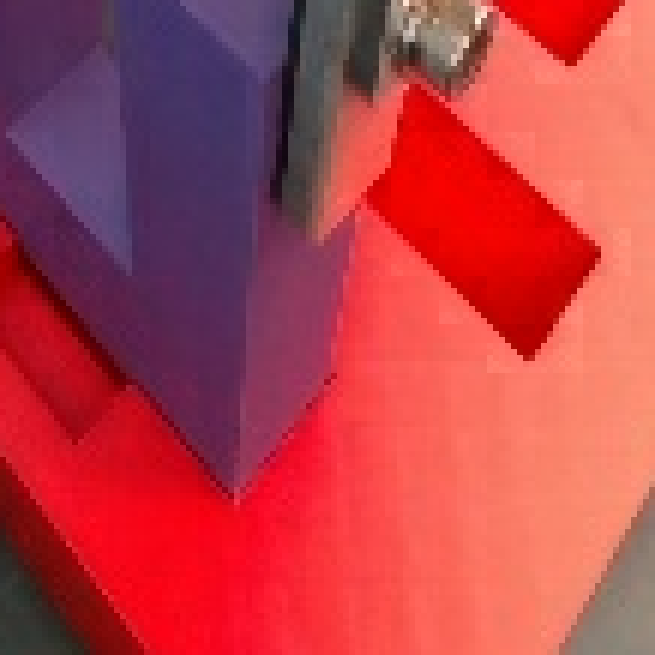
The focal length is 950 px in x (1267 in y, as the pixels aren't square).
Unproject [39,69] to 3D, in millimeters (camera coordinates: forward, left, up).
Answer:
(193, 61, 41)

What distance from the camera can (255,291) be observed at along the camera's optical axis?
0.154 metres

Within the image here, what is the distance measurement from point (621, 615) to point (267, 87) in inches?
7.26

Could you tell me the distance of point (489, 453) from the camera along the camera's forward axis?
21.6cm

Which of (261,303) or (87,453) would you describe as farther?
(87,453)

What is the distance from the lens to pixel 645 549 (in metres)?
0.273

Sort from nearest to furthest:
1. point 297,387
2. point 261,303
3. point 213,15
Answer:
point 213,15, point 261,303, point 297,387

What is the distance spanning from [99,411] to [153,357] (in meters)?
0.054

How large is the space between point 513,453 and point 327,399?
4.2 centimetres

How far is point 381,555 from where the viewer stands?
0.663ft

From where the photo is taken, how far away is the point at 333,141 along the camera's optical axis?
4.93 inches

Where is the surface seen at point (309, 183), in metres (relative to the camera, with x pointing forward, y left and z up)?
(0.131, 0.003, 0.015)

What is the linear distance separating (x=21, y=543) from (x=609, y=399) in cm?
14.3

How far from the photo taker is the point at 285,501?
20.4 cm

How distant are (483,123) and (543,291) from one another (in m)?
0.039

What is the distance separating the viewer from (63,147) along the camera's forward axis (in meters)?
0.194

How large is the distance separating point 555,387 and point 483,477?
0.085ft

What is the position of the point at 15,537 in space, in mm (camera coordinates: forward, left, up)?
(231, 79, -40)

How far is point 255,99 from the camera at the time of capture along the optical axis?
12.3cm

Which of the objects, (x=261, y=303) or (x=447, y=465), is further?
(x=447, y=465)

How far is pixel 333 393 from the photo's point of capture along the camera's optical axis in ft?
0.707

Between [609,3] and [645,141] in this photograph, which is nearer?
[645,141]

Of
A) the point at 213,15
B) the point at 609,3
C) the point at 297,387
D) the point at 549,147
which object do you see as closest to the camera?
the point at 213,15
